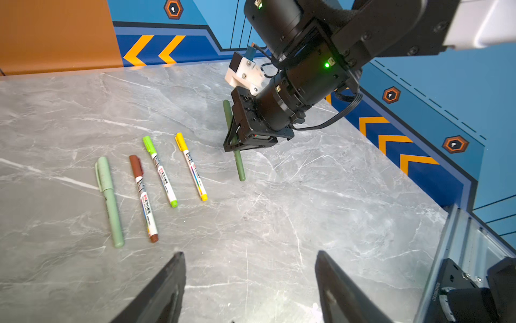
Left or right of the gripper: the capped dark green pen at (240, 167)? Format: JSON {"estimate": "left"}
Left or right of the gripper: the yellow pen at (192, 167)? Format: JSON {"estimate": "left"}
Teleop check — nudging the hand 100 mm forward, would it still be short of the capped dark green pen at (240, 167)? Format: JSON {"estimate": true}
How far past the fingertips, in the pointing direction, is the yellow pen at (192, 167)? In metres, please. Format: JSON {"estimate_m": 0.217}
